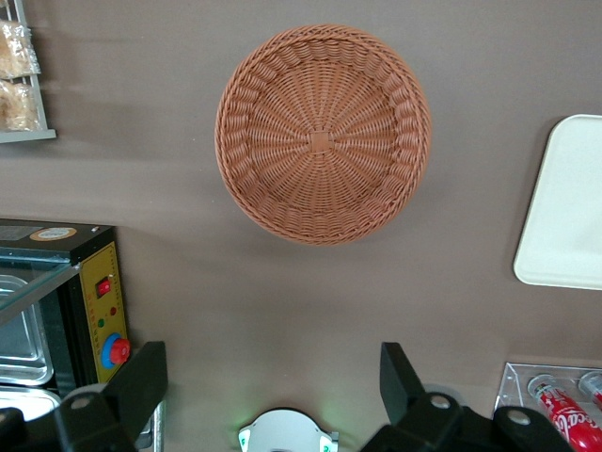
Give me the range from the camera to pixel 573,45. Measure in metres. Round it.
0.49

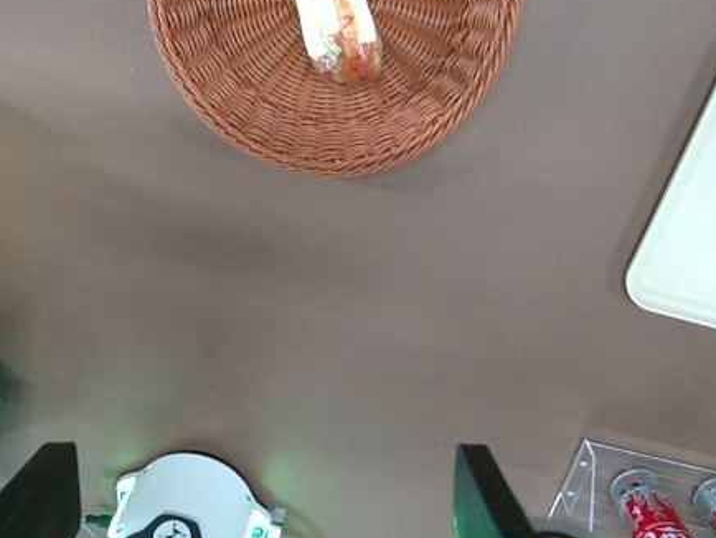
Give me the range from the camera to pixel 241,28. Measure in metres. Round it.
0.54

